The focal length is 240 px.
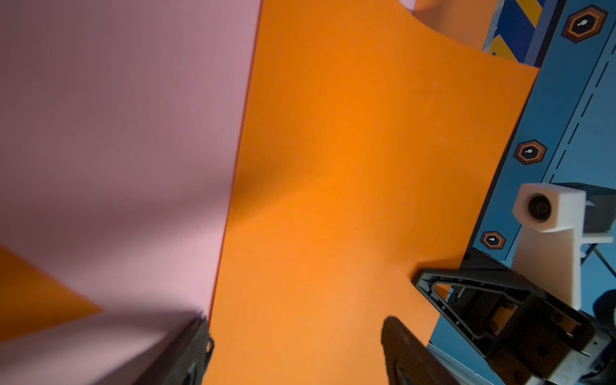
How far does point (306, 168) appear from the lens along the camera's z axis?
4.48 inches

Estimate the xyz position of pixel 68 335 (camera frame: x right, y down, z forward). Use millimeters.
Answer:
(-64, 36, 60)

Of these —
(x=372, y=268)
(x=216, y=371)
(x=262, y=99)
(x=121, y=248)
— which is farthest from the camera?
(x=372, y=268)

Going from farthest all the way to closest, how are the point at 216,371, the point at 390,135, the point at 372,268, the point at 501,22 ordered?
1. the point at 501,22
2. the point at 372,268
3. the point at 390,135
4. the point at 216,371

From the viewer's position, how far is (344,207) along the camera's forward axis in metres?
0.144

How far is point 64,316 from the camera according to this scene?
0.058 m

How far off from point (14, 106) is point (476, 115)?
0.736 ft

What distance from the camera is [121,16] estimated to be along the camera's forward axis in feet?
0.166

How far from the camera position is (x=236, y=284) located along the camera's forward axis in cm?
10.4

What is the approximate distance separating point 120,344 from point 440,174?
0.200 meters

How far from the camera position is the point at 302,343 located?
16.0cm

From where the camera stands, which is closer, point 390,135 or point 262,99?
point 262,99

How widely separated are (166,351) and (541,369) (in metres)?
0.251

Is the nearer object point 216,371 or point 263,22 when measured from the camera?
point 263,22

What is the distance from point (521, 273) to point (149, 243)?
0.285m

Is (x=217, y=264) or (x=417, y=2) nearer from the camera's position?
(x=217, y=264)

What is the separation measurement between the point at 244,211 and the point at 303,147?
3.7 centimetres

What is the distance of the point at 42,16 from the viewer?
4.2 centimetres

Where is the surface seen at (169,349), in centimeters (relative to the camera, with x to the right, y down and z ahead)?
(-4.4, 4.7, 7.3)

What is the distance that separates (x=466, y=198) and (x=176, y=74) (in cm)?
21.3

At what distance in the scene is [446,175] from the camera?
0.603 ft

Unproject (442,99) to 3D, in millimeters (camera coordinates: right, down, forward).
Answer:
(88, -57, 162)

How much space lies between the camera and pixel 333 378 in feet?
0.657
